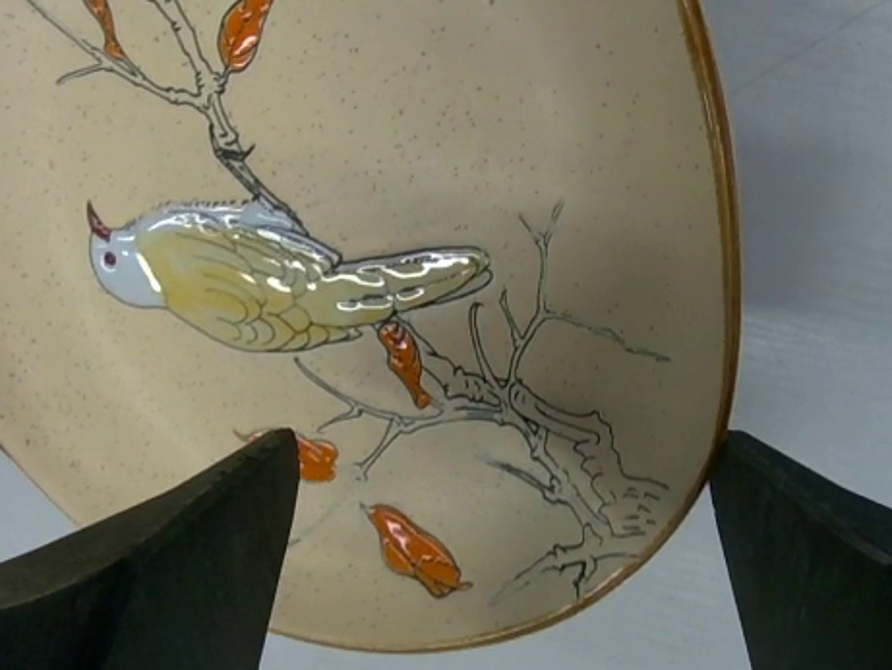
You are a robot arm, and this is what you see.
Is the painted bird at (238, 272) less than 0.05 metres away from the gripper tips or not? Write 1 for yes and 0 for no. 0
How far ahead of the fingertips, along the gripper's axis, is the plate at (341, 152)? 0.049 metres
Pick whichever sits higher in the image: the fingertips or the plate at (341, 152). the plate at (341, 152)
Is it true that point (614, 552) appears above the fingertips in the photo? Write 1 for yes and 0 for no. 0
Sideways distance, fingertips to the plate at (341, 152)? 0.032 metres left
